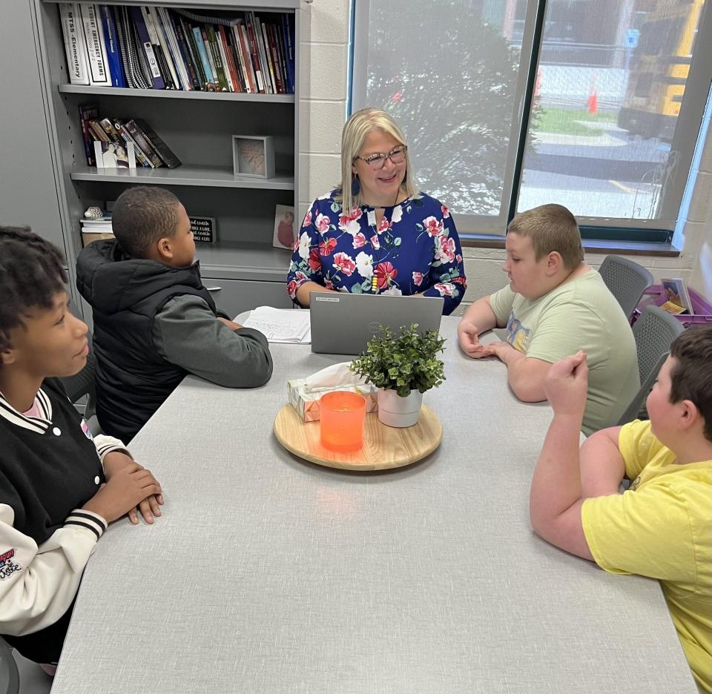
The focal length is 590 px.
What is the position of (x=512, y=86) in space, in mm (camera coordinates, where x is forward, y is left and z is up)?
(2902, -763, 1273)

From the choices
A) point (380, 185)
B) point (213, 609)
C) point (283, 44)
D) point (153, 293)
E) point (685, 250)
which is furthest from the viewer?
point (685, 250)

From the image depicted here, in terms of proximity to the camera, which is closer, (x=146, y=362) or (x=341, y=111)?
(x=146, y=362)

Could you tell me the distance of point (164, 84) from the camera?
8.75ft

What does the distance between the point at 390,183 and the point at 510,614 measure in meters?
1.54

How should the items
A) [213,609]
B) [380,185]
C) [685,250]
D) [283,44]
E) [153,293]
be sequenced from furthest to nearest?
1. [685,250]
2. [283,44]
3. [380,185]
4. [153,293]
5. [213,609]

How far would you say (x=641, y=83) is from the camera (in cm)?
293

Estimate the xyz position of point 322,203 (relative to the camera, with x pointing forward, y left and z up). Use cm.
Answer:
(218, 12, 53)

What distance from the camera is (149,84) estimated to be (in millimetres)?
2668

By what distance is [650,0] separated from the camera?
2785 millimetres

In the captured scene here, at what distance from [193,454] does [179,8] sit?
2193 millimetres

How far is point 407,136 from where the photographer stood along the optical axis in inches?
119

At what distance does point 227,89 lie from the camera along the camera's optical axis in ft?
8.74

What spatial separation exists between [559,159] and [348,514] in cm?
263

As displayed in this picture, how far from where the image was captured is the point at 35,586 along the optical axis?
2.80 ft

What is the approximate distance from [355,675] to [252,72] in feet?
8.28

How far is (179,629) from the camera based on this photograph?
0.81 meters

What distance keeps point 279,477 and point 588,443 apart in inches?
24.6

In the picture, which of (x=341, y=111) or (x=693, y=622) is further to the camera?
(x=341, y=111)

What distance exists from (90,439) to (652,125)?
9.97 ft

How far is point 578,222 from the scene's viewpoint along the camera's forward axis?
10.4 ft

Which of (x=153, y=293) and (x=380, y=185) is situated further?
(x=380, y=185)

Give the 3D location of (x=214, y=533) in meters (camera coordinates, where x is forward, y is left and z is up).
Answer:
(0.98, 0.23, -0.31)
